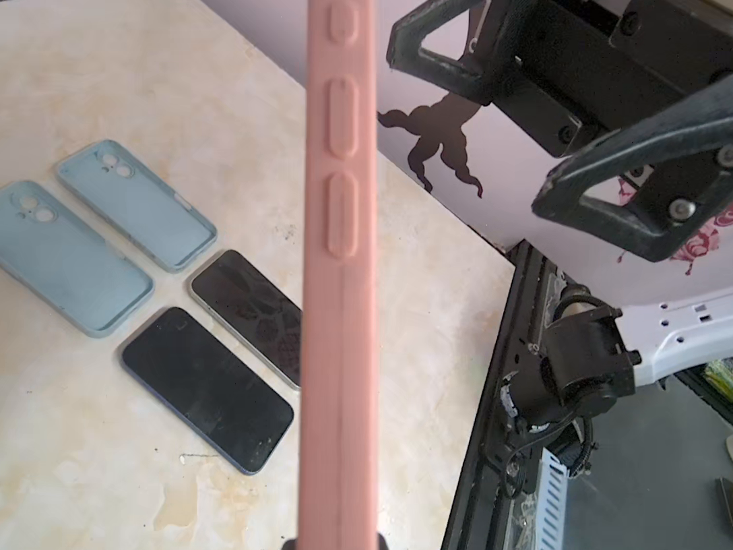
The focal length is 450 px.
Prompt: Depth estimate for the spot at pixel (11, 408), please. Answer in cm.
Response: It's roughly 29.7 centimeters from the lens.

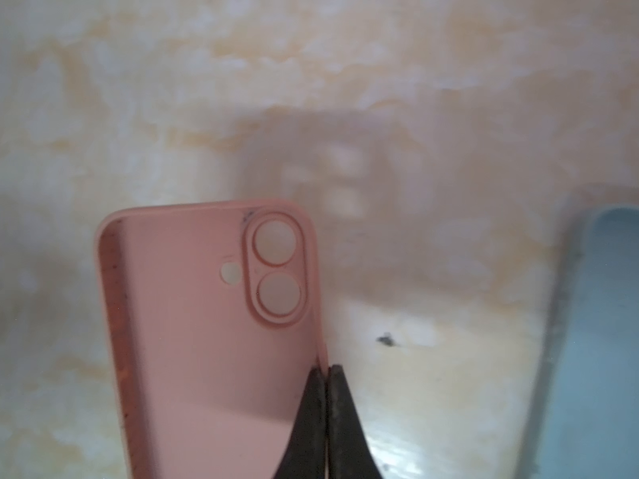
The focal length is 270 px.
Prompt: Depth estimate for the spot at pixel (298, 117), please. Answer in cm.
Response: It's roughly 14.1 centimeters from the lens.

